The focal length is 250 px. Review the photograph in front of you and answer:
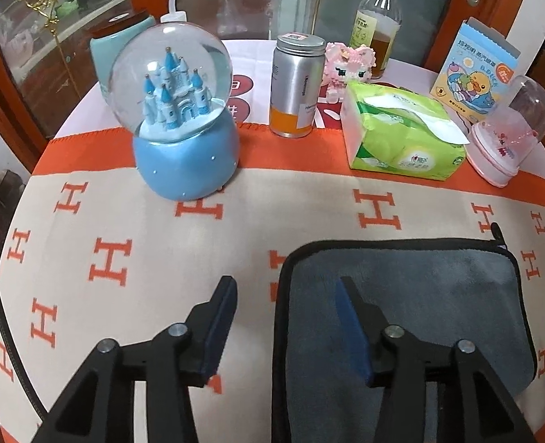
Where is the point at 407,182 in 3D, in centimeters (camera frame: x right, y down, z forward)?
(15.6, -4.5, 26.0)

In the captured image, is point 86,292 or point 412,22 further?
point 412,22

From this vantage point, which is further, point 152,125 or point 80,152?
point 80,152

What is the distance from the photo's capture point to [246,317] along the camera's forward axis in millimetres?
188

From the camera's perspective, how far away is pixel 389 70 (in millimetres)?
402

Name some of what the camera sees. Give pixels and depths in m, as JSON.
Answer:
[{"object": "towel", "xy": [428, 294], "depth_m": 0.189}, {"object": "tablecloth", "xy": [121, 229], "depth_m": 0.217}]

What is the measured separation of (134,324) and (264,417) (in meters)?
0.129

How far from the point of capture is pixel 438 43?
1.286 feet

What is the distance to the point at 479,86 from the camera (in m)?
0.287

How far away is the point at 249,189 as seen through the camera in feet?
0.800

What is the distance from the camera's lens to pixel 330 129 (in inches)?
11.48

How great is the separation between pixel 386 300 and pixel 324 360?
2.81 inches

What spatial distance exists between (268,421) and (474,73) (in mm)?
566

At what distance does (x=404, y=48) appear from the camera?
45.5 cm

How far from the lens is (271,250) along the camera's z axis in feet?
0.707

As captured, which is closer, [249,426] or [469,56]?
[249,426]

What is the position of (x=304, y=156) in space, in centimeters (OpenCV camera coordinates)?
(3.5, -7.1, 26.8)

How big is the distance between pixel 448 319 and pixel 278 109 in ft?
0.898
